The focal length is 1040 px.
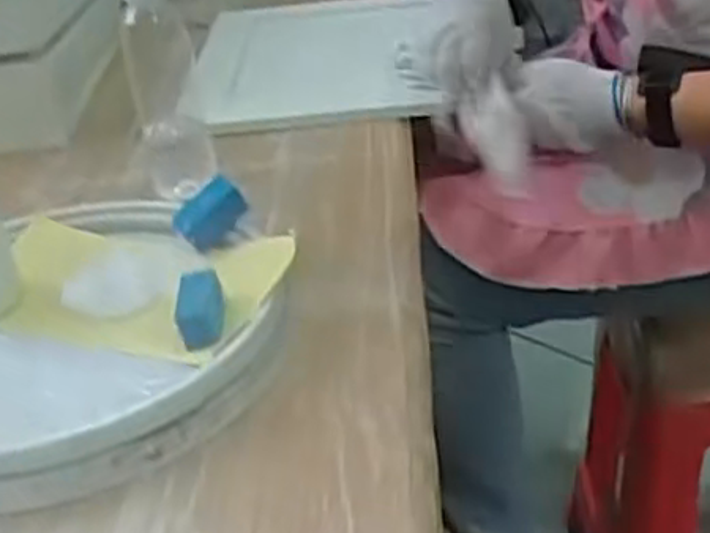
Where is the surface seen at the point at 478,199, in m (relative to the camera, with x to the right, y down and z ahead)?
(0.114, -0.062, 0.954)

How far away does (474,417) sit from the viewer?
103.9 cm

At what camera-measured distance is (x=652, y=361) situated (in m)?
1.101

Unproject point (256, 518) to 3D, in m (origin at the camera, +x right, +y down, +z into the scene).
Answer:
(-0.049, 0.126, 0.522)

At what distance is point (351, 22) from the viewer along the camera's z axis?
1211 mm

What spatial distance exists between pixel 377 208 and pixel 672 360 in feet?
1.460

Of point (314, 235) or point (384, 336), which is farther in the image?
point (314, 235)

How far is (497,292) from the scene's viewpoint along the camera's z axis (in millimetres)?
967

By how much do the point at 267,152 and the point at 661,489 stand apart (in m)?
0.653

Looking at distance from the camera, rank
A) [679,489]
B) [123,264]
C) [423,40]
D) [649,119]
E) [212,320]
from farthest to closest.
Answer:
1. [679,489]
2. [423,40]
3. [649,119]
4. [123,264]
5. [212,320]

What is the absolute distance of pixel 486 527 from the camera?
108.0cm

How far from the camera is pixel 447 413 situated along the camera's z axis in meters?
1.019

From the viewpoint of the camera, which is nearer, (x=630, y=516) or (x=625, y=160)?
(x=625, y=160)

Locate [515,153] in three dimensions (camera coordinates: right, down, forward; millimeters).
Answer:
(140, -98, 901)

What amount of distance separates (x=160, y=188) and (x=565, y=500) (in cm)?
90.4

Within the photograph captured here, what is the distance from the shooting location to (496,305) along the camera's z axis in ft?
3.239

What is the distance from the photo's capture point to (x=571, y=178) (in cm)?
96.4

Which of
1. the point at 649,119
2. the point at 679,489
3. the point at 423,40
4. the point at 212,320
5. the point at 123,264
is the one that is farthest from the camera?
the point at 679,489

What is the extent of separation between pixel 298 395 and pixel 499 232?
395 millimetres

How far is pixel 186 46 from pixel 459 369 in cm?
40.4

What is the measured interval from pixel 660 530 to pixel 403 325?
0.749m

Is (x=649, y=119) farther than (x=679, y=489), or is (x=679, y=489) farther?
(x=679, y=489)

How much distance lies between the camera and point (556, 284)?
3.114ft
